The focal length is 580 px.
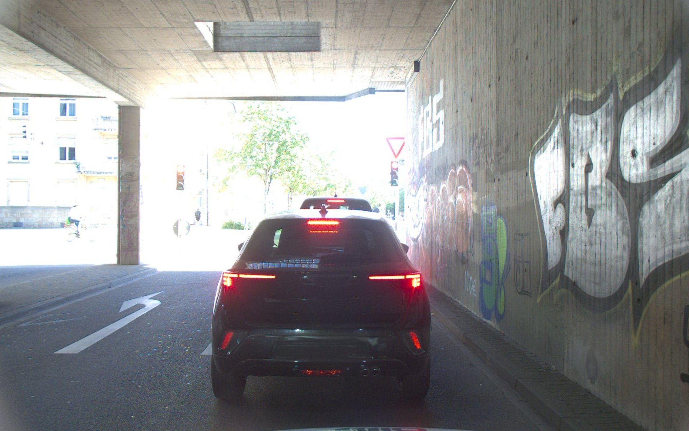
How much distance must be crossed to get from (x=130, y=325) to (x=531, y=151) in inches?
218

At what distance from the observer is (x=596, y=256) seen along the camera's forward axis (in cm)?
477

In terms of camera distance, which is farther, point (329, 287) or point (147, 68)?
point (147, 68)

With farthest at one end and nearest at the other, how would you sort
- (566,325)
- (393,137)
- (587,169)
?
1. (393,137)
2. (566,325)
3. (587,169)

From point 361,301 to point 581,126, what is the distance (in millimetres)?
2487

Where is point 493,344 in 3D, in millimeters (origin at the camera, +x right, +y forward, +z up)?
(1643, 6652, -1454)

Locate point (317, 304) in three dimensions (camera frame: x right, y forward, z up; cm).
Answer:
(-25, 435, -66)

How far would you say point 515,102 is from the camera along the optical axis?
22.5 ft

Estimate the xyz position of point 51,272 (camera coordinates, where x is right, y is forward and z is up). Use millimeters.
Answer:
(-7365, 14293, -1424)

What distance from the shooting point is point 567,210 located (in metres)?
5.34

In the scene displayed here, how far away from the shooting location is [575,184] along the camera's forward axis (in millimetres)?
5170

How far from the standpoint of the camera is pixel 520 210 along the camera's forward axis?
6.66m

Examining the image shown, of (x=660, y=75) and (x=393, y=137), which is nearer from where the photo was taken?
(x=660, y=75)

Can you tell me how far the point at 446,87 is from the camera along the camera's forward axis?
10610 mm

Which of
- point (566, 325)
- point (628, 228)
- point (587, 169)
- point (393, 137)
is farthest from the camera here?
point (393, 137)

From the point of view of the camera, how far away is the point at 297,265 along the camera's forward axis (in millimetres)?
4408

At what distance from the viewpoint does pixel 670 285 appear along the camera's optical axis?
3.74 m

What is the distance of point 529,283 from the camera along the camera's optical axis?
21.0ft

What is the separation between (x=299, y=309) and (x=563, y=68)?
11.0 ft

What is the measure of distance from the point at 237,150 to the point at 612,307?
54.2 m

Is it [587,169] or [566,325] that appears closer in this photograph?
[587,169]

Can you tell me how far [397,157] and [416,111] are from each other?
539cm

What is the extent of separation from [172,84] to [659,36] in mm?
13464
